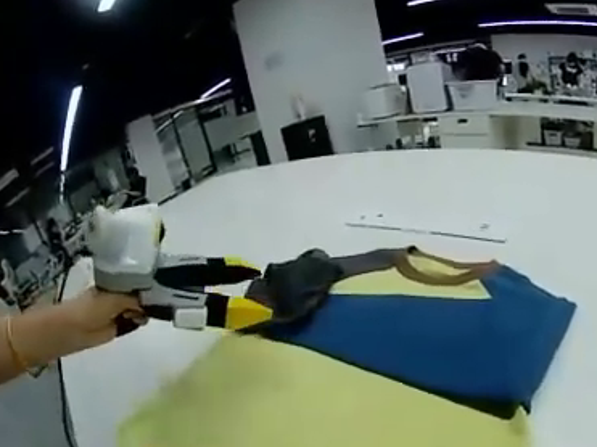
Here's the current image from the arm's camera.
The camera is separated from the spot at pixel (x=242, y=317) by 31.5 centimetres.
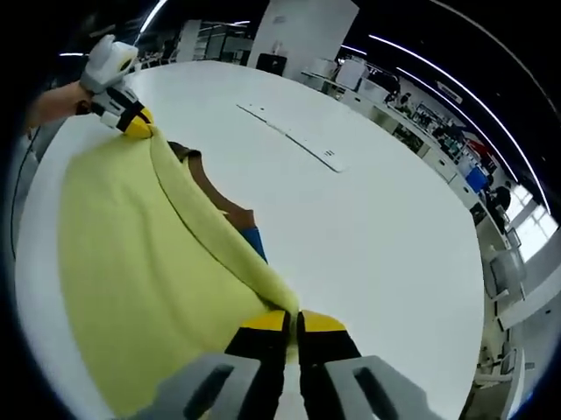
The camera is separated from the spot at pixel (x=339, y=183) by 25.2 centimetres.
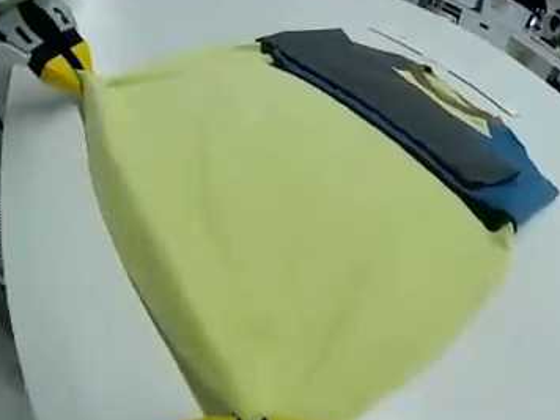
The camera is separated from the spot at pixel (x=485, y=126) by 31.6 centimetres.
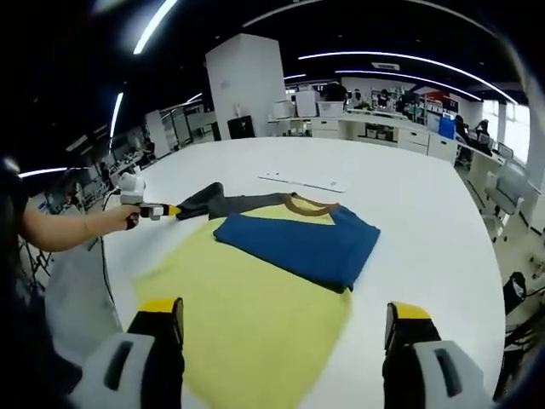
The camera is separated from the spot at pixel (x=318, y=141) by 88.3 centimetres.
